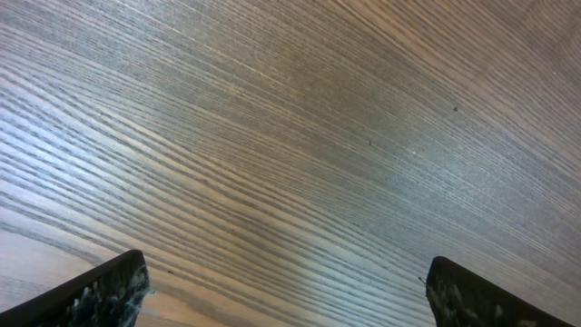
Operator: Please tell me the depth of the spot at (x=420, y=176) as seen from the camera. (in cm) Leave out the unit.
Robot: 22.4
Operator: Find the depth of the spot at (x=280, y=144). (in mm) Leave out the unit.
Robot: 200
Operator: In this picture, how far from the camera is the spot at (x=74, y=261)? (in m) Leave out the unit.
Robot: 0.214
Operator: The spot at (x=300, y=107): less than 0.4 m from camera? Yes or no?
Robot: Yes
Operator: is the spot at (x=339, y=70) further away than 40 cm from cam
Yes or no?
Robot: No
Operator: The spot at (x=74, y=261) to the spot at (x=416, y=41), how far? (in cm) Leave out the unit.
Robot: 28.3
